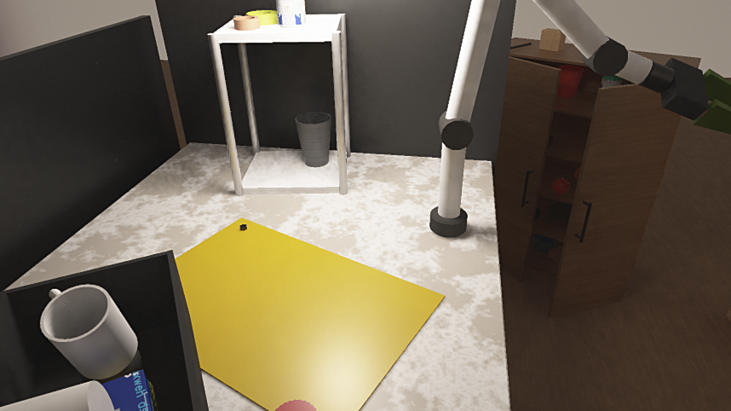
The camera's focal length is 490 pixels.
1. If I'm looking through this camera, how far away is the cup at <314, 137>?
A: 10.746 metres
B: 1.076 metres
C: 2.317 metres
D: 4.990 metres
B
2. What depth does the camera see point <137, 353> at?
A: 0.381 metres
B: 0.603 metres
B
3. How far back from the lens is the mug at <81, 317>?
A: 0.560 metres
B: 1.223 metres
A
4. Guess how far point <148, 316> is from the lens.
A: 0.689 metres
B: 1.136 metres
A
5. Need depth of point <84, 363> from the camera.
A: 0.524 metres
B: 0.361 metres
A
